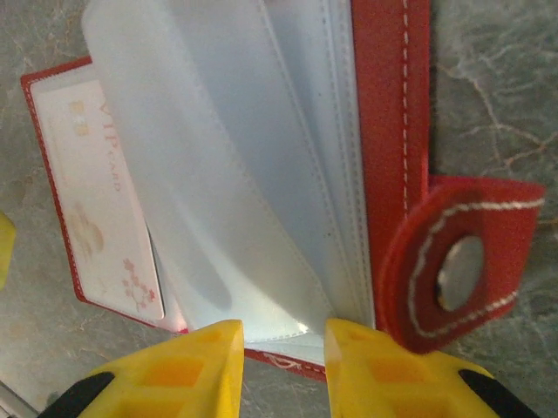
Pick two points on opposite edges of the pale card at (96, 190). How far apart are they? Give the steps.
True size ≈ 9.0 cm
Edge pixels: (70, 87), (128, 315)
Size in pixels = √((128 − 70)² + (315 − 87)²) = 235 px
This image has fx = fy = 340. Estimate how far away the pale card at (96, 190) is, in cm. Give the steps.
Distance = focal length × true size / size in pixels = 340 × 9.0 / 235 = 13.0 cm
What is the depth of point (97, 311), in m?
0.178
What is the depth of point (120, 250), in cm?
12.8
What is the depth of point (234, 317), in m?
0.107
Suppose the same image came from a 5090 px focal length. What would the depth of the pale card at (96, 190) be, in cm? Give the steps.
Distance = focal length × true size / size in pixels = 5090 × 9.0 / 235 = 194.9 cm
